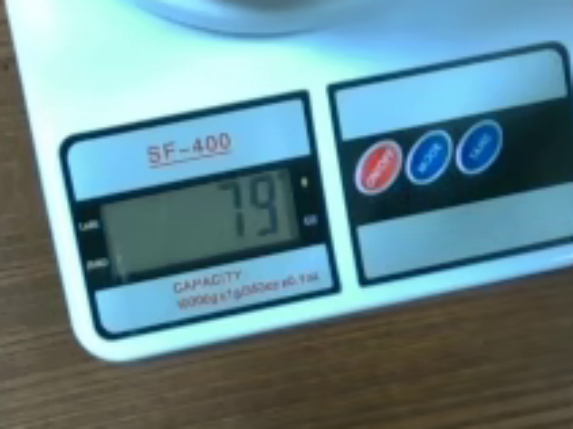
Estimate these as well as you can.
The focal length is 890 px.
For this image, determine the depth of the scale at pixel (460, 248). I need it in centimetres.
~25.4 cm

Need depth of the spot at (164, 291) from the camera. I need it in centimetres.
~23.4 cm

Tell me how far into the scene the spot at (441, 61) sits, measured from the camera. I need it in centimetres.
~25.0 cm

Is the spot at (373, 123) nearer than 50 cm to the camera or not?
Yep

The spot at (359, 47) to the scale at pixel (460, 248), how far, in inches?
~2.4 in

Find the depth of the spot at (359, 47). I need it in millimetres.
~244 mm

